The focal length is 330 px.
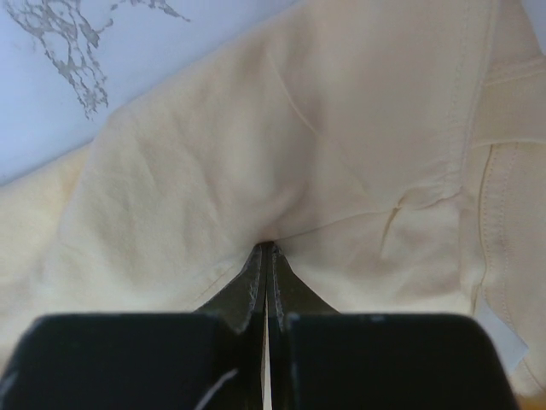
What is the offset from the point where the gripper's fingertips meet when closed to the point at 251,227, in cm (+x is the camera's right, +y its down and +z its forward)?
(-0.7, -1.2, -0.8)

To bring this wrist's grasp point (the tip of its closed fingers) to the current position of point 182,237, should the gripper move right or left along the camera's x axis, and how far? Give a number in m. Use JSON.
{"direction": "left", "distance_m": 0.036}

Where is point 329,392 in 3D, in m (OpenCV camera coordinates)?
(0.005, 0.016, 0.029)

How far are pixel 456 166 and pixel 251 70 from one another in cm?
9.0

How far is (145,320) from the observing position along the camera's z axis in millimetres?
34

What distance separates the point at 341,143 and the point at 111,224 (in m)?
0.101

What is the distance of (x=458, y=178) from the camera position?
13.4cm

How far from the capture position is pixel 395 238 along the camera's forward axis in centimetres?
14.3

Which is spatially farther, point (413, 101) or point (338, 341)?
point (413, 101)

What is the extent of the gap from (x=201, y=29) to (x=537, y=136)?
0.449 feet

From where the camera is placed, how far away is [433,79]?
4.93 inches

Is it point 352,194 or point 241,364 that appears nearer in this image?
point 241,364

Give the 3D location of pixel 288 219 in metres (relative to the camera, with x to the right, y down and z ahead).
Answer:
(0.007, 0.006, 0.142)

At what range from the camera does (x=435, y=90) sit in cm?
12.6

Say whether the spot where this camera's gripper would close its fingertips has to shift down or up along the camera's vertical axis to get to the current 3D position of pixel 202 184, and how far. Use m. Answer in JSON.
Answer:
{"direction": "up", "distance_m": 0.029}

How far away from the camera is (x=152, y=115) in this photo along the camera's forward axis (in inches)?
5.12

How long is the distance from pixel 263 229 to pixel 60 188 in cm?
8.9

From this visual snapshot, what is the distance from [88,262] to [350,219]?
0.116m

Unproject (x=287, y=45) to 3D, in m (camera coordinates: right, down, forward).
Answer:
(0.006, -0.060, 0.125)

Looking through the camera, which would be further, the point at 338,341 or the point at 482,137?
the point at 482,137

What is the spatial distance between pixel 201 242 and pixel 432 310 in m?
0.110

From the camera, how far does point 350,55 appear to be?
0.125m

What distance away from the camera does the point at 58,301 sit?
0.155 meters

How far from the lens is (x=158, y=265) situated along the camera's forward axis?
0.145 m

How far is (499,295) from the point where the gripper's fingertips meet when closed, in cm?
10.9
